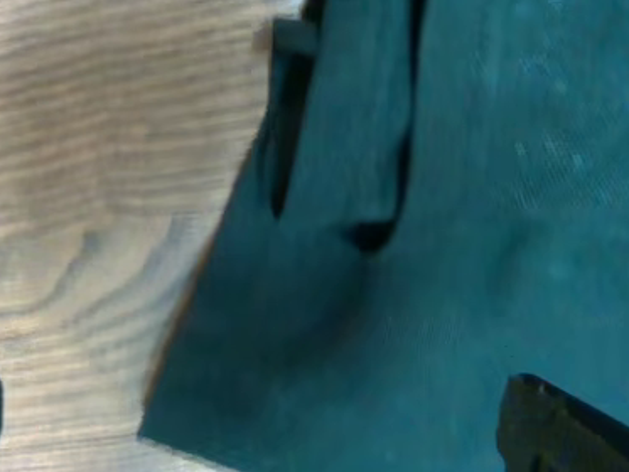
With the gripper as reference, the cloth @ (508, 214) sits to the right.
